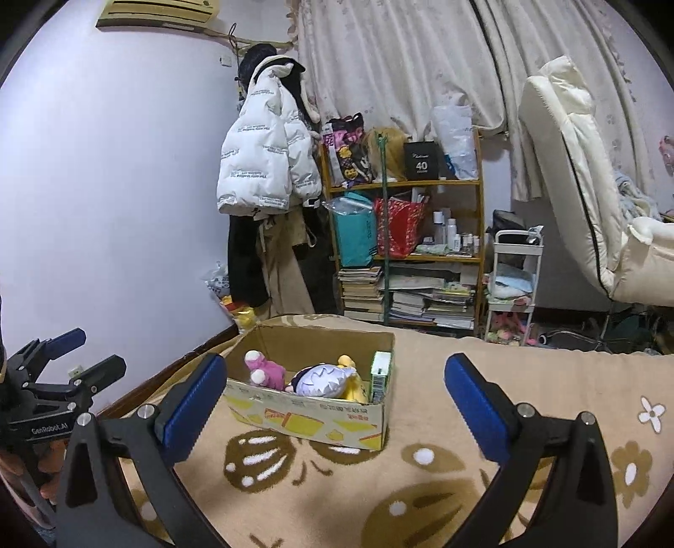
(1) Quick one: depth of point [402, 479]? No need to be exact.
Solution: 10 in
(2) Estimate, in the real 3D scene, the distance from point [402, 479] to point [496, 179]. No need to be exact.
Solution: 51 in
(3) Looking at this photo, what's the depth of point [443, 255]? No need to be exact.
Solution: 42 in
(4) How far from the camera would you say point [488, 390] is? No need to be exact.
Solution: 3 in
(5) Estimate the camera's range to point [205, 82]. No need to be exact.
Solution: 41 in
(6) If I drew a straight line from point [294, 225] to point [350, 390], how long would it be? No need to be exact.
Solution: 41 in
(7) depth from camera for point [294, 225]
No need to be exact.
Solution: 49 in
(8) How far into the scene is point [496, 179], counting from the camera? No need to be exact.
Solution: 41 in
